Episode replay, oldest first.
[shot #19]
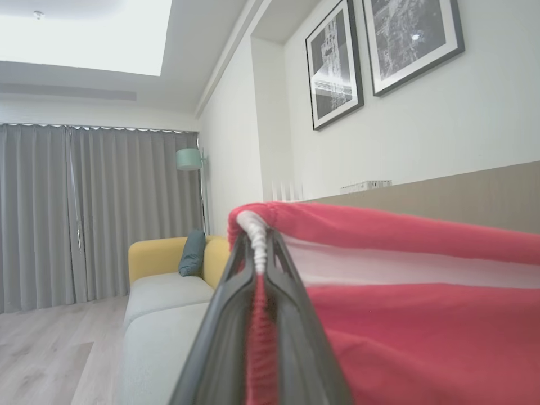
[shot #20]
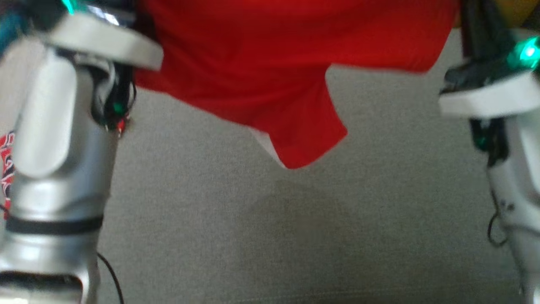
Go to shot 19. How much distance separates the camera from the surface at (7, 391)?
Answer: roughly 4 feet
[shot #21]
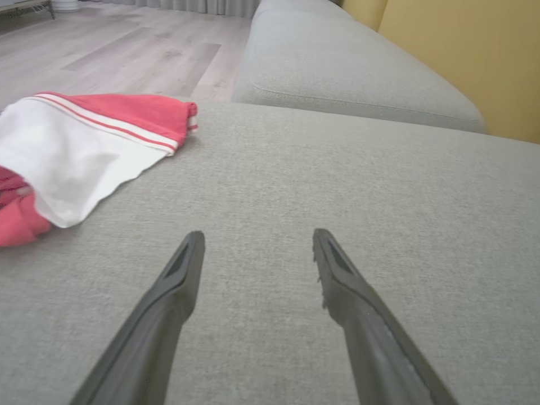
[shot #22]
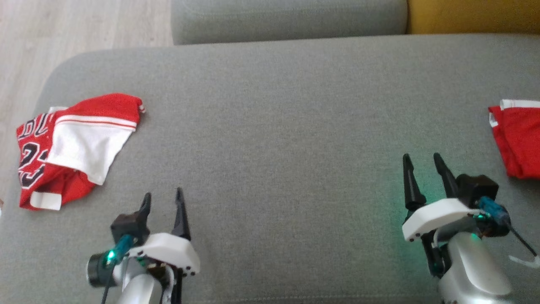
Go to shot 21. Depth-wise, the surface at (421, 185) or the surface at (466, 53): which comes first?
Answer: the surface at (421, 185)
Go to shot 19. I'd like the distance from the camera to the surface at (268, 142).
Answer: roughly 7 feet
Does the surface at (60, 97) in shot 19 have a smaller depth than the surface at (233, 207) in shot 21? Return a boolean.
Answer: false
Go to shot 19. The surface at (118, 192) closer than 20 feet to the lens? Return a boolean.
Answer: true
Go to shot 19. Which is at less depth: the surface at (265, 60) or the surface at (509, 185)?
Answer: the surface at (509, 185)
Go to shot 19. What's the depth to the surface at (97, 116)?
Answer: roughly 11 feet
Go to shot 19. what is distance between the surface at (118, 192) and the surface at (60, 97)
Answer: roughly 4 feet
